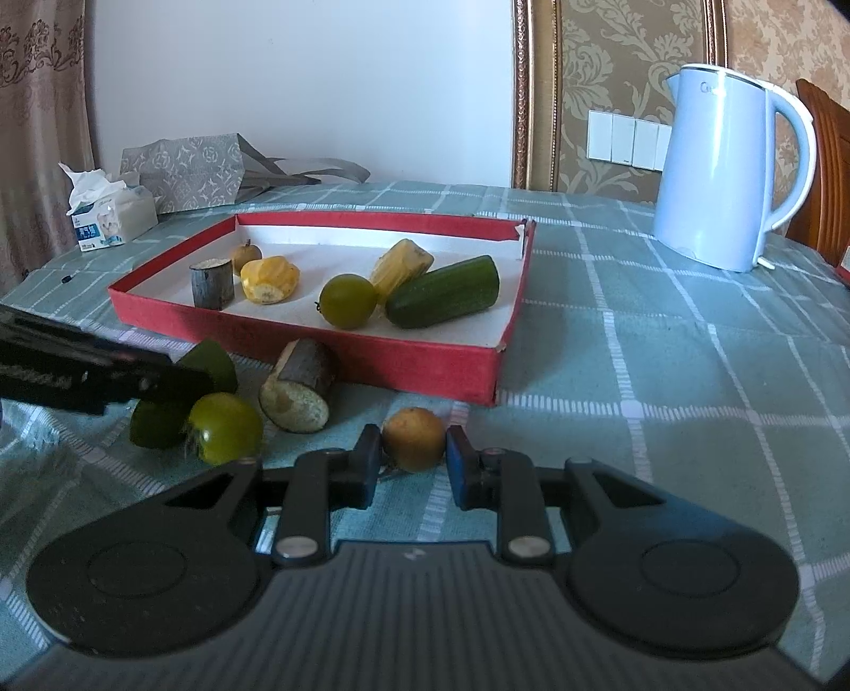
Toward the small brown round fruit seen at (414, 432), the dark green cucumber length must move in the image in this vertical direction: down.
With the small brown round fruit seen at (414, 432) as reference, camera depth of the dark green cucumber length: farther.
